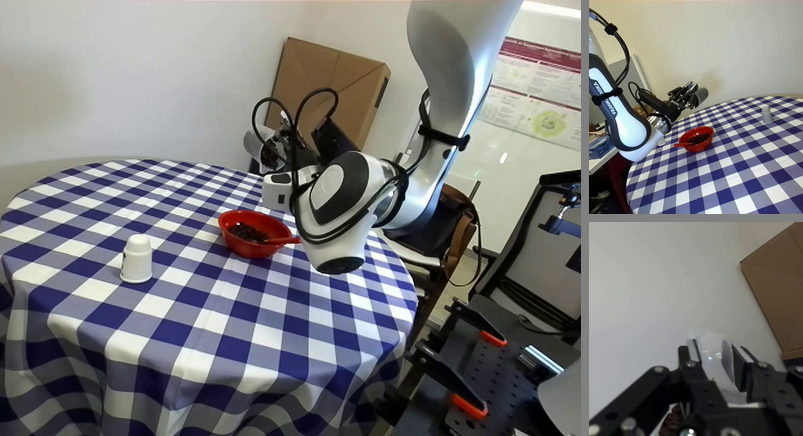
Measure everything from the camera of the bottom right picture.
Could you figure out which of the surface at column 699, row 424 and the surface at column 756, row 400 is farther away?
the surface at column 756, row 400
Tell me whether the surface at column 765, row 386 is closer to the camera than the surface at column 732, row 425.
no
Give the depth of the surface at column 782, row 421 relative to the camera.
approx. 81 millimetres
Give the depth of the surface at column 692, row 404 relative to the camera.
approx. 96 millimetres
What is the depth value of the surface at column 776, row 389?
approx. 101 millimetres
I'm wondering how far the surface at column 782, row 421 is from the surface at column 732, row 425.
approx. 19 millimetres
